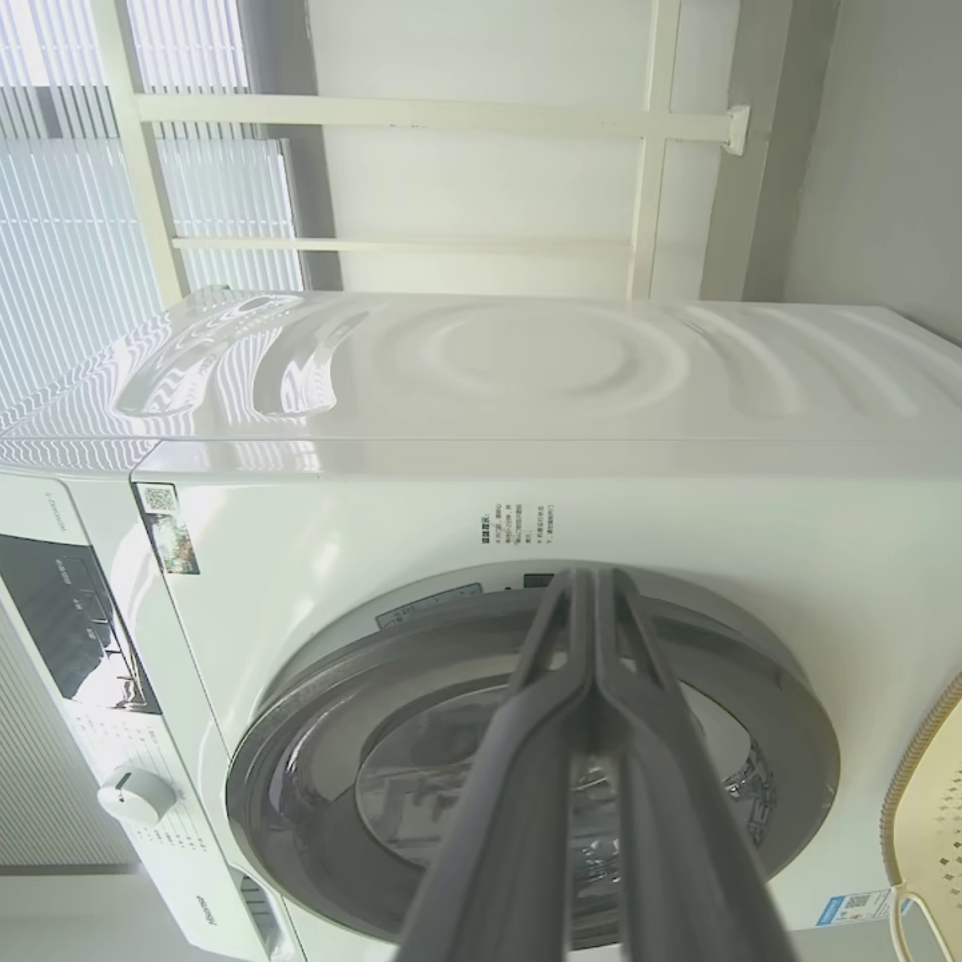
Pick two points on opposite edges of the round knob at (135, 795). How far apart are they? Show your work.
True size: about 5.3 cm
Endpoints: (109, 777), (162, 815)
Size in the image = sqrt((162 - 109)^2 + (815 - 777)^2) = 65 px
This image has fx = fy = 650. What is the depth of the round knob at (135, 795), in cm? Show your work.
Distance = focal length * true size / size in the image = 650 * 5.3 / 65 = 53.0 cm
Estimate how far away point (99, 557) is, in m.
0.414
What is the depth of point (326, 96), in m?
1.100
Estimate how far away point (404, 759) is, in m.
0.519
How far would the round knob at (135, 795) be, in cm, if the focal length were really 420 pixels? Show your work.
Distance = focal length * true size / size in the image = 420 * 5.3 / 65 = 34.2 cm
